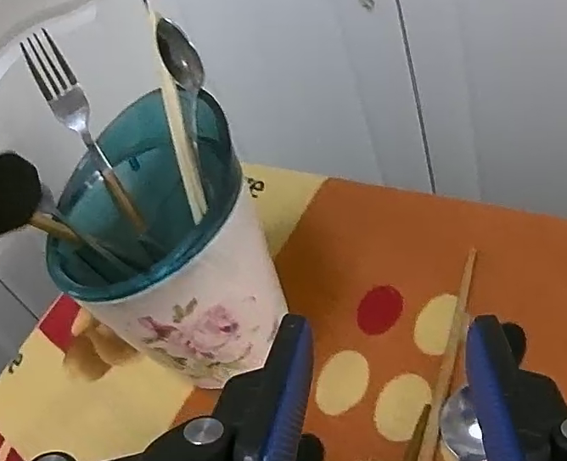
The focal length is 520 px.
Operator: Give the 3D distance separating the point at column 393, row 7 and the point at column 63, row 268. Report lengths in cm. Leave out the unit.
Robot: 48.3
Operator: As seen in the photo, which lies farther from the camera: the point at column 505, row 290 or the point at column 358, row 231?
Robot: point at column 358, row 231
Operator: Between the point at column 67, row 90 and the point at column 26, row 440, what's the distance (cm)? Leave out the unit.
Robot: 24.7
